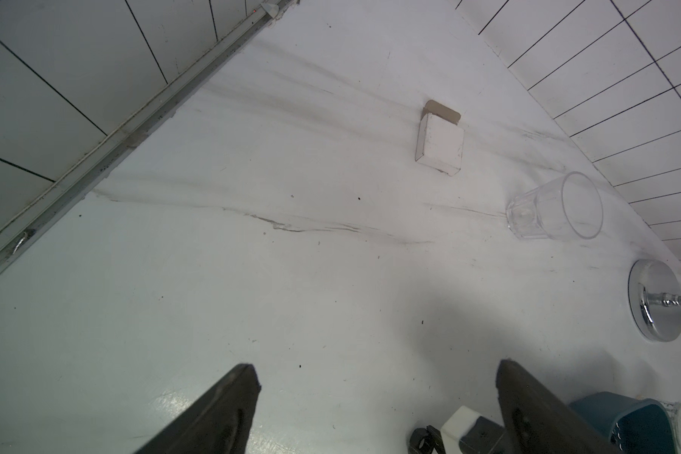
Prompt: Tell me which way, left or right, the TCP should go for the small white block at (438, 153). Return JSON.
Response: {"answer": "right"}

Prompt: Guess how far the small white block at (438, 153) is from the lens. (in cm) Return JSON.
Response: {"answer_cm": 33.9}

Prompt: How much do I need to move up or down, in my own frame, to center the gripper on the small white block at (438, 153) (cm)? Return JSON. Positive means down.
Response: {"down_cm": -1.7}

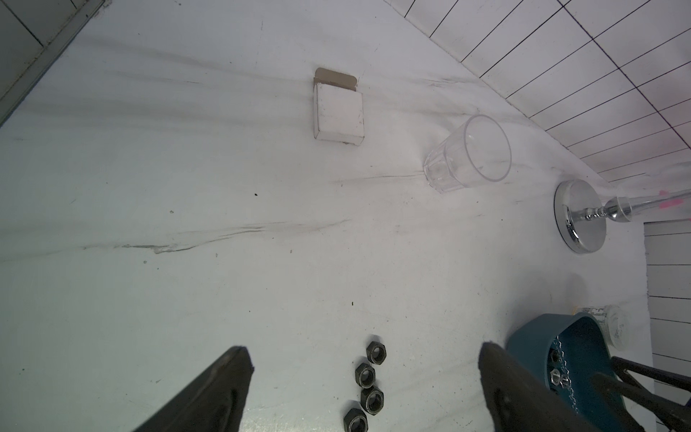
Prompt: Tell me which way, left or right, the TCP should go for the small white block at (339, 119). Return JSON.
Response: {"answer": "left"}

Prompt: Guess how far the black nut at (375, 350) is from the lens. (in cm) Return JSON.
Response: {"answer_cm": 29.5}

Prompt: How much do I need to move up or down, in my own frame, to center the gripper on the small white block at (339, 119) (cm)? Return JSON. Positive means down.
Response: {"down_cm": -5.3}

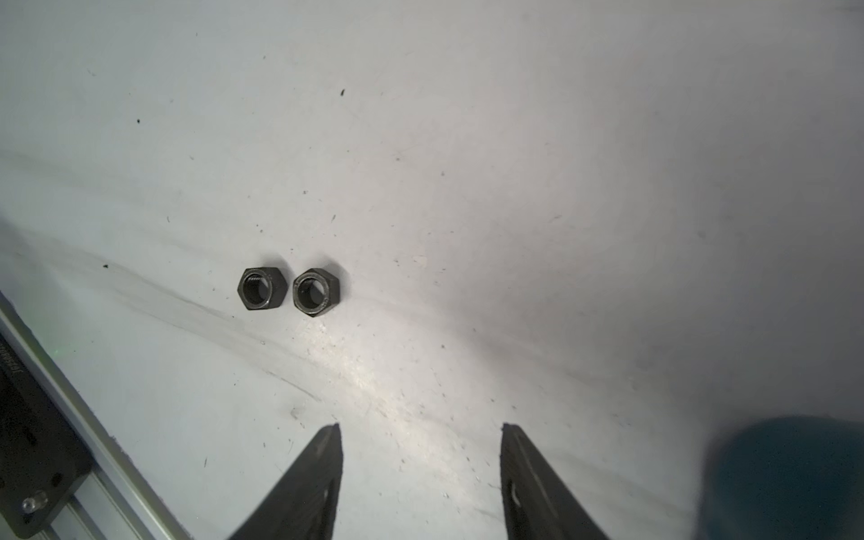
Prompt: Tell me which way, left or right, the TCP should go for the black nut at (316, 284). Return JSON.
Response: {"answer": "left"}

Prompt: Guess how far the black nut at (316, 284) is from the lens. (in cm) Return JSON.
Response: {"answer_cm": 17.8}

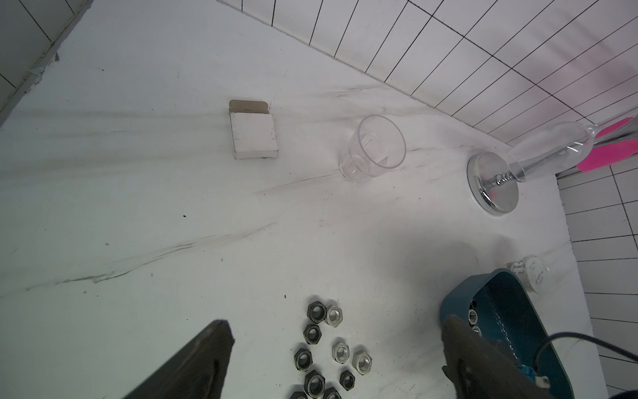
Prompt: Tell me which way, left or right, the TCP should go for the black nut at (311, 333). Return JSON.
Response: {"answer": "left"}

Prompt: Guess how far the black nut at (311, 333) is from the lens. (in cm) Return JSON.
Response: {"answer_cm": 30.2}

